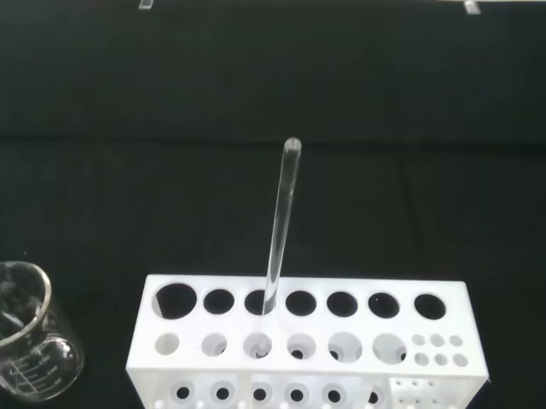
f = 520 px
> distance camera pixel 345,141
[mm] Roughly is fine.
603 mm
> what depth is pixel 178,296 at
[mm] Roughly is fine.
366 mm
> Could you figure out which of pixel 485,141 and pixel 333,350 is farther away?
pixel 485,141
